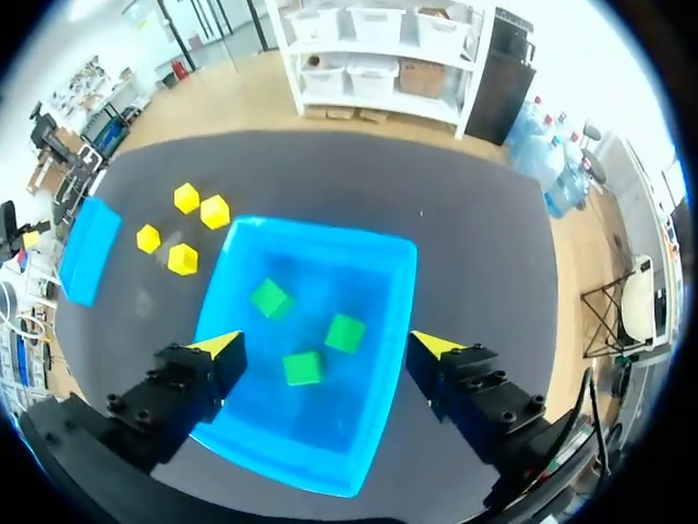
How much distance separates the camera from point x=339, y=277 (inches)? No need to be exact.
10 in.

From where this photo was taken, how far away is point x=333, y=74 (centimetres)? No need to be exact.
106 cm.

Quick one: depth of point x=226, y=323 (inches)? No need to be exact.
8 in.

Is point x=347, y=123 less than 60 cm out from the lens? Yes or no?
No.

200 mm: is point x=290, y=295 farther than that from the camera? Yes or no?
Yes.

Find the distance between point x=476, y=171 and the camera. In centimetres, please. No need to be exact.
28 cm.

